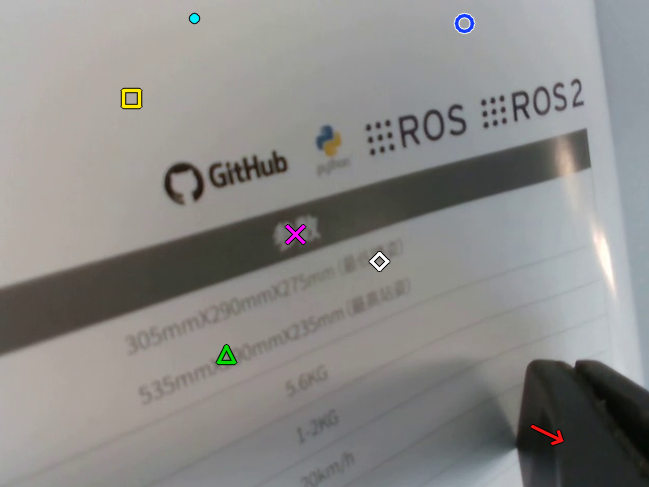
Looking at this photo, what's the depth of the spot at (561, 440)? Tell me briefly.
About 0.083 metres from the camera.
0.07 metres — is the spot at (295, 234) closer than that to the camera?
Nope
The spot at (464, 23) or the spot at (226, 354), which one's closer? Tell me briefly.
The spot at (226, 354) is the nearer one.
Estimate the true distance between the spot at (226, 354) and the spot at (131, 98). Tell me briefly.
Roughly 0.040 metres.
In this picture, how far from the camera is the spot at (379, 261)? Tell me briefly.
Estimated at 0.109 metres.
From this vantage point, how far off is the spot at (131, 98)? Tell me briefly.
It's roughly 0.087 metres from the lens.
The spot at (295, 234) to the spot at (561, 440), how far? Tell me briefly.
Somewhere around 0.049 metres.
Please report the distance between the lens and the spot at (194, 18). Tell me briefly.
The camera is 0.092 metres from the spot at (194, 18).
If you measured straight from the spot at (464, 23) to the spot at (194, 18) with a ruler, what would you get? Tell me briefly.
~0.053 metres
